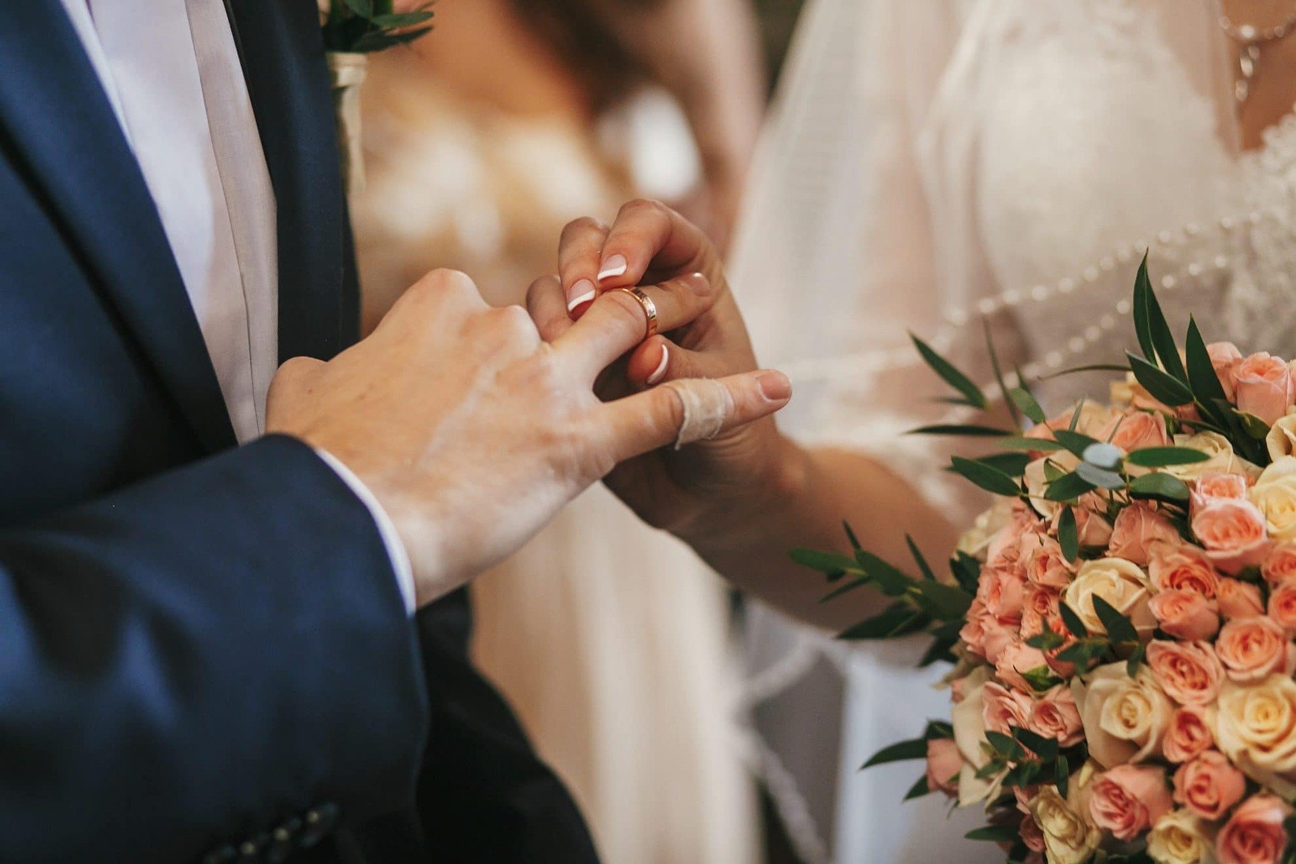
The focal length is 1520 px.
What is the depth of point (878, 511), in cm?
81.3
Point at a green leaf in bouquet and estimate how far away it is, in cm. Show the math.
Position in the image: (960, 430)
Edges: (908, 430), (1011, 433)
Size in the image = sqrt((1011 - 908)**2 + (433 - 430)**2) = 103 px
Real size ~ 4.4 cm
Distance from the camera = focal length * real size / size in the image = 1520 * 4.4 / 103 = 64.9 cm
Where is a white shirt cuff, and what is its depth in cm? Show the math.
Position in the image: (383, 528)
Edges: (324, 449), (416, 607)
Size in the image = sqrt((416 - 324)**2 + (607 - 449)**2) = 183 px
Real size ~ 6.0 cm
Distance from the camera = focal length * real size / size in the image = 1520 * 6.0 / 183 = 49.8 cm
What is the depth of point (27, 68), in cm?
51.1
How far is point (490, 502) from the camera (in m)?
0.51
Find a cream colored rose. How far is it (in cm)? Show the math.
Position in the image: (1122, 714)
Edges: (1101, 666), (1142, 761)
Size in the image = sqrt((1142 - 1101)**2 + (761 - 666)**2) = 103 px
Real size ~ 3.5 cm
Distance from the camera = focal length * real size / size in the image = 1520 * 3.5 / 103 = 51.7 cm
